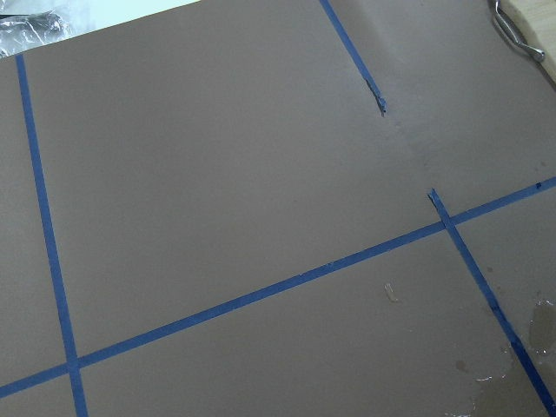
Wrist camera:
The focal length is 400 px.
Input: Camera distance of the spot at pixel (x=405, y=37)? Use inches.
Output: 20.5 inches
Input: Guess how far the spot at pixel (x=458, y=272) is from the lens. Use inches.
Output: 16.3 inches
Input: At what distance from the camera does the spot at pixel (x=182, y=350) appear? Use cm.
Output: 39.0 centimeters
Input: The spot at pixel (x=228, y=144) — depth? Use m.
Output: 0.469 meters
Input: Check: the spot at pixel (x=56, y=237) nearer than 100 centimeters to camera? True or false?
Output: true
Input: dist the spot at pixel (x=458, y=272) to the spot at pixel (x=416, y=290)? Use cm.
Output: 4.9 centimeters
